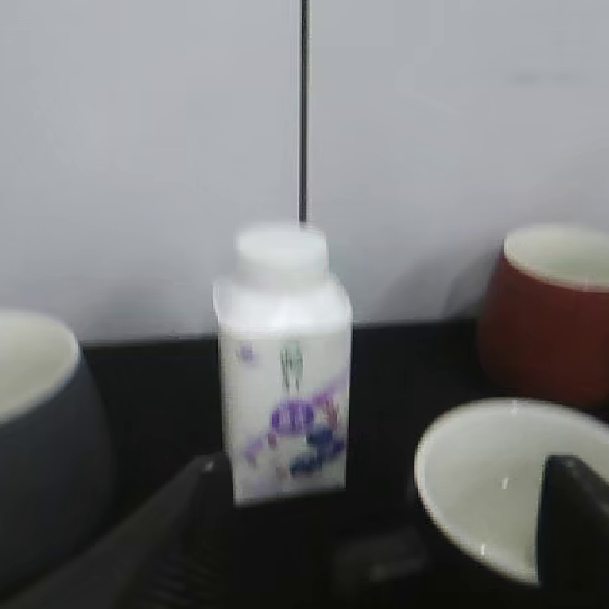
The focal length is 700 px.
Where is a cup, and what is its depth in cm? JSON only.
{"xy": [565, 309], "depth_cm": 36.3}
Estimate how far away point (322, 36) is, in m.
0.370
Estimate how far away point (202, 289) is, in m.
0.423
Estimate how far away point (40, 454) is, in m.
0.251
